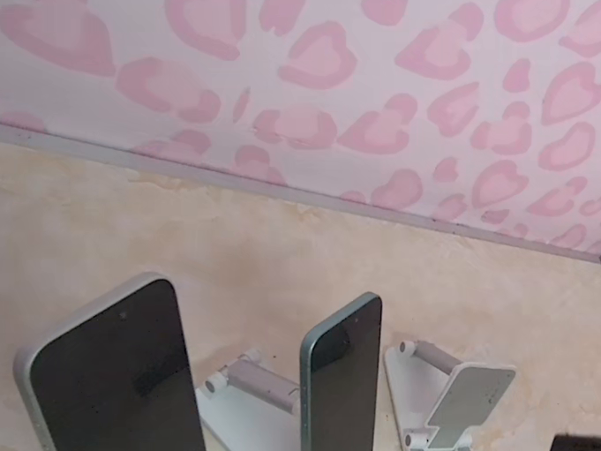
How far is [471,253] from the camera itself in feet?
2.219

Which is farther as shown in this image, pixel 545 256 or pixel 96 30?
pixel 545 256

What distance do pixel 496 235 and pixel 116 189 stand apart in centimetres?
43.7

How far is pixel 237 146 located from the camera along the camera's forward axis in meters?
0.598

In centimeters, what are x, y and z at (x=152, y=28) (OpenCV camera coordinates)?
(-9.6, -12.8, 50.7)

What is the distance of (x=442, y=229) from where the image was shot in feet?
2.263

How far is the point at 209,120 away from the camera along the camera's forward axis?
57.3 cm

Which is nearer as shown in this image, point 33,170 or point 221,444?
point 221,444

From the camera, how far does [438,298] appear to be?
609 mm

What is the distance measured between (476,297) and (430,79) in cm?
22.1

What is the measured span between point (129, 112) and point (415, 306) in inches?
11.31

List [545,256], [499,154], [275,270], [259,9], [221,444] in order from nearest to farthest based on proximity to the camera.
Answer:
[221,444], [259,9], [275,270], [499,154], [545,256]

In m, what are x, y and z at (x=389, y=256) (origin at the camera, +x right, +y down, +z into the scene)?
(0.093, 0.030, 0.616)

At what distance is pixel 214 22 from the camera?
0.508m

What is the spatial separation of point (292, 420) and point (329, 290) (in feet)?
0.439

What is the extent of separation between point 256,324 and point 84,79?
0.690ft

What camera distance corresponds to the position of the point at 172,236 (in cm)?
52.6

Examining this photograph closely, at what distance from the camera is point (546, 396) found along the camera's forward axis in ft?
1.922

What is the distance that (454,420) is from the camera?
460 mm

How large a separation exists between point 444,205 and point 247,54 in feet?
0.931

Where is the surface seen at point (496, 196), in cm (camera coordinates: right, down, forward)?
(23.5, -3.5, 69.9)

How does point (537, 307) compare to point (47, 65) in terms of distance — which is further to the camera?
point (537, 307)

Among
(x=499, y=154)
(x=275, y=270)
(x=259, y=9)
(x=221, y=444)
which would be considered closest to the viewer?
(x=221, y=444)
